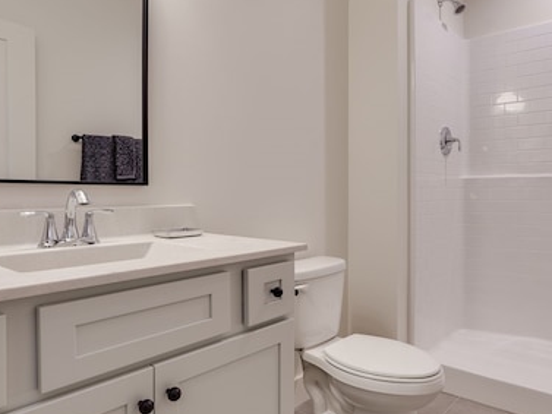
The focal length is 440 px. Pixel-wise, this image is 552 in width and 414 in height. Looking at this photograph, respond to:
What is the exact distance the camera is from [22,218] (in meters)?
1.22

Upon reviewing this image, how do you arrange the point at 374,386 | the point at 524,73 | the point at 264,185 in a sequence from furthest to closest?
1. the point at 524,73
2. the point at 264,185
3. the point at 374,386

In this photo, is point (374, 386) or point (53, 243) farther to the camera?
point (374, 386)

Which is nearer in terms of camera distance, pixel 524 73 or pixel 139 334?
pixel 139 334

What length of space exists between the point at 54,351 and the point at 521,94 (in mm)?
2812

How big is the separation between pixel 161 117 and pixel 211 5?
0.50m

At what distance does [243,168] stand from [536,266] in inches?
75.8

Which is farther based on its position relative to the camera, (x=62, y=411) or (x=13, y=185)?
(x=13, y=185)

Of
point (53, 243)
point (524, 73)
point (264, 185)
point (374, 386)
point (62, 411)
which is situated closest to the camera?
point (62, 411)

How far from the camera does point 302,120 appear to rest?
2.05 meters

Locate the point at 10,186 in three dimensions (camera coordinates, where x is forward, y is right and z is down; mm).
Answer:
(1234, -709, -58)

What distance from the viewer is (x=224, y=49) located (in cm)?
171

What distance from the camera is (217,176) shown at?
5.57 ft

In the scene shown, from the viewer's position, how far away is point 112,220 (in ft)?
4.57

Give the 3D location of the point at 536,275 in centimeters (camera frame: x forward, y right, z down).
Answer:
(255, 157, 41)

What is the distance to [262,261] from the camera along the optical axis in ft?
3.79

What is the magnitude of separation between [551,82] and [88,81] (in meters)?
2.52

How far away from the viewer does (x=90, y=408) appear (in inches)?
32.3

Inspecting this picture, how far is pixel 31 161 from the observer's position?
1263 millimetres

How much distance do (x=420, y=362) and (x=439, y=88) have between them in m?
1.60

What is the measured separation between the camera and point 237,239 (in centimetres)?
139

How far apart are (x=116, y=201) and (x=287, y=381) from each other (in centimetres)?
76

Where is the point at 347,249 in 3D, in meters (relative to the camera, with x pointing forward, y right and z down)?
(2.33, 0.39, 0.22)
